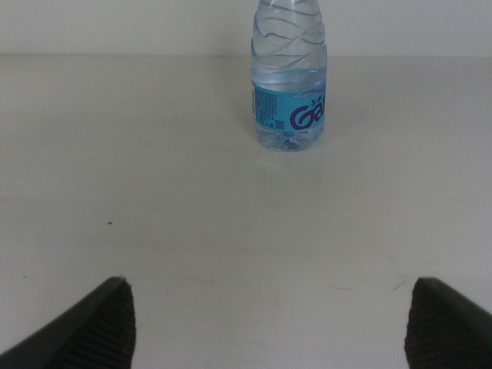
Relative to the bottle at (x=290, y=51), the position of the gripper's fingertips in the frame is lower.
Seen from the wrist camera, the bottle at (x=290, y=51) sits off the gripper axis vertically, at 4.1 cm up.
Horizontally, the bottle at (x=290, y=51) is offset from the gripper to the right.
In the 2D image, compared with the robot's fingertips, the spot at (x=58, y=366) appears lower.
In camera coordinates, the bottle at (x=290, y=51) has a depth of 38.0 cm.
